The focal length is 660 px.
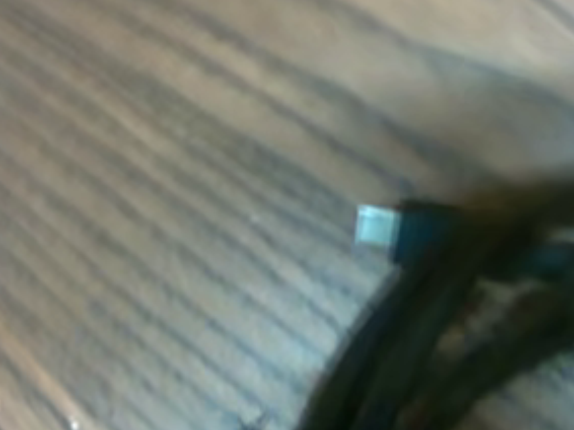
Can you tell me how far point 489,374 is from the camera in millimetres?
117

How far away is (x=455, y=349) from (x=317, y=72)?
6.0cm

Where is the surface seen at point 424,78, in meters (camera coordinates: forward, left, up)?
(0.126, -0.027, 0.026)

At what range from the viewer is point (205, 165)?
137 millimetres

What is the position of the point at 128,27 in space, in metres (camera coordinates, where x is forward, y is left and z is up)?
(0.144, 0.033, 0.040)

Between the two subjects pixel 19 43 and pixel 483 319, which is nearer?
pixel 483 319

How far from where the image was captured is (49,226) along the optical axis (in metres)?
0.145

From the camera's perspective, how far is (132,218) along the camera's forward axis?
0.460ft

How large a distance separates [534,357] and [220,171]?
0.232 ft

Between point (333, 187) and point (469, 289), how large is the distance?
3.3 centimetres

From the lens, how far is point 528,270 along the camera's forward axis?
0.385 feet

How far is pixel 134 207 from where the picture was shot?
0.460ft

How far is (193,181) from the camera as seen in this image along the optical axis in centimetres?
13.7

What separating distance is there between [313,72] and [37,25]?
0.064 m

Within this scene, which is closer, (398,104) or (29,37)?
(398,104)

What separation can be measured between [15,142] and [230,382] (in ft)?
0.233

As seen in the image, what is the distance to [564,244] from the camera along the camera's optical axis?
117 mm

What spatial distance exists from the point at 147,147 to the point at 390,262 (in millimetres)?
56

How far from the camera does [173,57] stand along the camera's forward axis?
14.1cm

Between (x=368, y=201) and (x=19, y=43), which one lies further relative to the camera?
(x=19, y=43)

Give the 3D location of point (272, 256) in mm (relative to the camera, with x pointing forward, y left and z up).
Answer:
(131, 3, -8)
